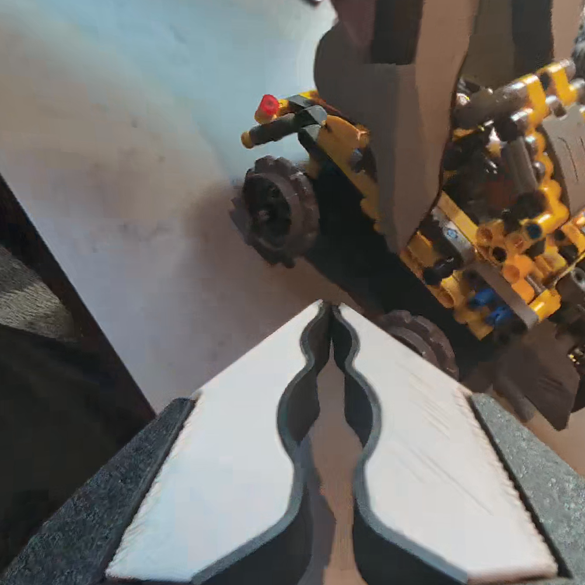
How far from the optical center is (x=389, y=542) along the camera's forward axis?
63mm

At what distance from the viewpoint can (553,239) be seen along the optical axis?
19.1cm

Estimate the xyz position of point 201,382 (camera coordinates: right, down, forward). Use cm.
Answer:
(-3.2, 3.5, 17.3)

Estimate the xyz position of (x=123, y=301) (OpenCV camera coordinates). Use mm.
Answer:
(-61, 6, 182)

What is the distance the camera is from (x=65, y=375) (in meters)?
0.296

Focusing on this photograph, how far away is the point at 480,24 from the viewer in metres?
0.195

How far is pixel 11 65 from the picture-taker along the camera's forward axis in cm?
22.7

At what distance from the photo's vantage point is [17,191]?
195mm

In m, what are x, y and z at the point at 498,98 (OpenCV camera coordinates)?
(0.064, -0.057, 0.149)

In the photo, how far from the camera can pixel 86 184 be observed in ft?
0.671

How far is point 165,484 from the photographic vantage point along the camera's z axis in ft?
0.246

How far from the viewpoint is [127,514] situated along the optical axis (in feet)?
0.229
